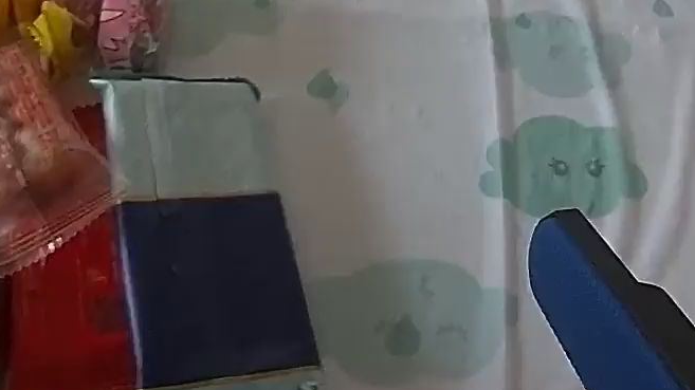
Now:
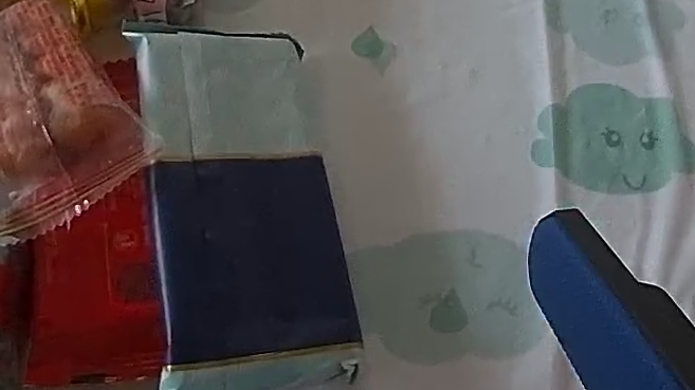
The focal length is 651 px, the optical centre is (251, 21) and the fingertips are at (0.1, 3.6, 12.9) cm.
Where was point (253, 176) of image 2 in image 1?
[214, 213]
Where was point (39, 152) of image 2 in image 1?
[14, 194]
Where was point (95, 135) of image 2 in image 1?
[66, 178]
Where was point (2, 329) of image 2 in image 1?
out of view
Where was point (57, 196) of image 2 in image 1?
[32, 234]
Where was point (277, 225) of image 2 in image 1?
[238, 258]
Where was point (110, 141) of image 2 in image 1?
[80, 182]
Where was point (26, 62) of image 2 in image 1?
[0, 109]
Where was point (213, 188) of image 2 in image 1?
[176, 225]
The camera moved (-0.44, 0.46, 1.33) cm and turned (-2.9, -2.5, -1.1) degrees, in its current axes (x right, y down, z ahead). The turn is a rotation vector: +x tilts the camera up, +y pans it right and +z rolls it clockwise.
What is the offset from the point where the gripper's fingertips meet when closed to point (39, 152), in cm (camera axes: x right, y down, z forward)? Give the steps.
In image 1: (14, 194)
Lens distortion: too large to triangulate
Depth ≈ 17.7 cm
Right of the camera ≈ -6.1 cm
Down from the camera ≈ 3.8 cm
From the fingertips = (right, down, depth) − fingertips = (-6.1, 3.8, 17.7) − (0.1, 3.6, 12.9) = (-6.2, 0.2, 4.8) cm
Is that point where the fingertips would close? no
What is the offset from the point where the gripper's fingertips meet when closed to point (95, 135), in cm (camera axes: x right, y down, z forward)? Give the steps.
In image 1: (66, 178)
Lens distortion: small
With the camera's turn undone = (66, 178) rotated by (2.9, 2.5, 1.1) degrees = (96, 139)
Disparity in y = 139 − 135 = 4 px, too small to triangulate
Depth ≈ 18.2 cm
Right of the camera ≈ -4.5 cm
Down from the camera ≈ 3.3 cm
From the fingertips = (right, down, depth) − fingertips = (-4.5, 3.3, 18.2) − (0.1, 3.6, 12.9) = (-4.6, -0.3, 5.3) cm
Is that point where the fingertips would close? no
